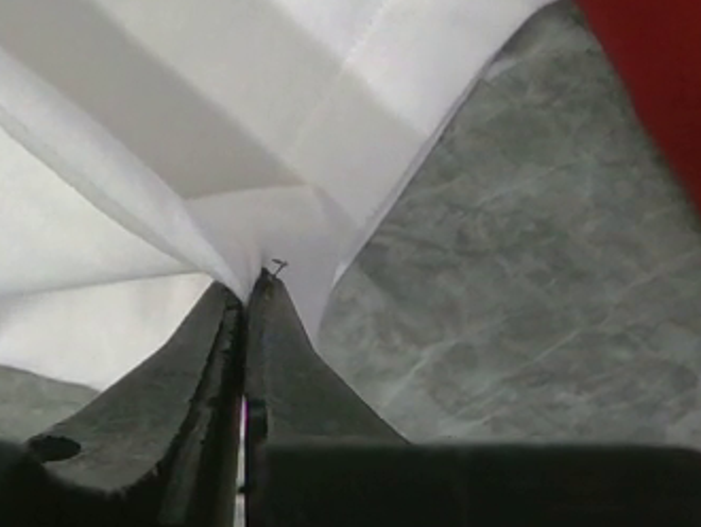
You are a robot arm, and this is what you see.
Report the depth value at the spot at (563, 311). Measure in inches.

Approximately 8.5 in.

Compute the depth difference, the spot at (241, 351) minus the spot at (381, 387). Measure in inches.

Approximately -4.7 in.

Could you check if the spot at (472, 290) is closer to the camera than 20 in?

Yes.

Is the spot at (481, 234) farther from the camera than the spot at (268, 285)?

Yes.

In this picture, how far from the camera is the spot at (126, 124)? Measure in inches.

Approximately 6.9 in.

